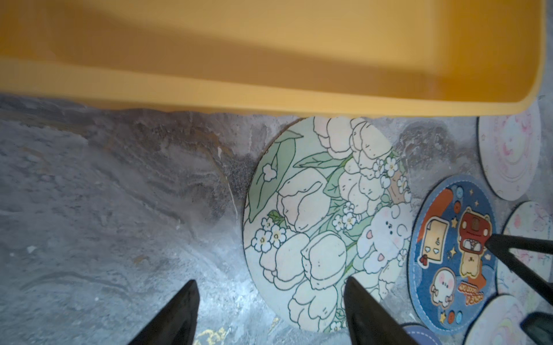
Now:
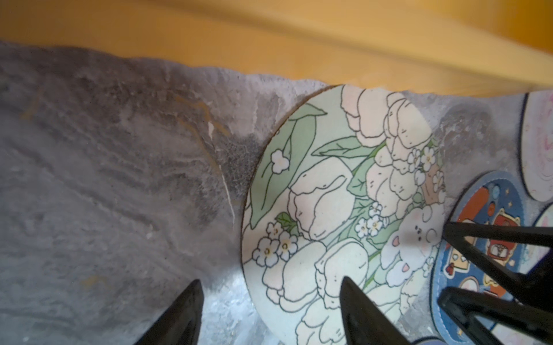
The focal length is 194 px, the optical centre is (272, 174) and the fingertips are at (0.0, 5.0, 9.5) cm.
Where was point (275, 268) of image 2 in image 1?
[269, 253]
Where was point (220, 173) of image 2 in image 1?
[226, 182]
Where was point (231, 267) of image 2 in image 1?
[236, 252]
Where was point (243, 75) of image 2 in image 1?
[241, 114]
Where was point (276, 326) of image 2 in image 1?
[272, 301]
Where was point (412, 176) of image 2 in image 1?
[379, 181]
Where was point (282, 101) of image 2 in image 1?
[269, 129]
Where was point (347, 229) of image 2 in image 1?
[325, 224]
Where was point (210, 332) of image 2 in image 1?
[220, 303]
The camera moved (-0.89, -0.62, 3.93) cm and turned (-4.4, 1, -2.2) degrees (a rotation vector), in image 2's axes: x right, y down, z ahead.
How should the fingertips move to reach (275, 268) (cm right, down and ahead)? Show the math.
In image 1: (269, 253)
Lens distortion: small
With the camera's turn undone = (269, 253) rotated by (4.4, -1, 2.2) degrees = (263, 236)
Shift in y = 236 - 268 = -32 px
Pixels from centre = 236 - 174 = 62 px
Depth = (focal length * move down - pixels from centre * move ahead) / shift = (194 * (-0.62) - 62 * 3.93) / (-32) = (-120.28 - 243.66) / (-32) = -363.94 / (-32) = 11.4 cm
Right of the camera: about 0.1 cm
Down from the camera: about 5.2 cm
Offset = (right, down, depth) - fingertips = (0.1, 5.2, 11.4) - (0.0, 5.0, 9.5) = (0.1, 0.2, 1.9) cm
Would the fingertips close on that exact spot? no
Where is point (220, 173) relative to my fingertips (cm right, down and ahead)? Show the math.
In image 1: (226, 182)
Lens distortion: small
With the camera's turn undone = (226, 182) rotated by (4.4, -1, 2.2) degrees = (222, 165)
Shift in y = 165 - 173 = -8 px, too small to triangulate
Depth: about 9.7 cm
Right of the camera = (x - centre x) * depth / focal length = (220 - 272) * 9.7 / 194 = -2.6 cm
Down from the camera = (y - centre y) * depth / focal length = (173 - 174) * 9.7 / 194 = 0.0 cm
Offset = (right, down, depth) - fingertips = (-2.6, 0.0, 9.7) - (0.0, 5.0, 9.5) = (-2.6, -5.0, 0.2) cm
Would the fingertips close on that exact spot? no
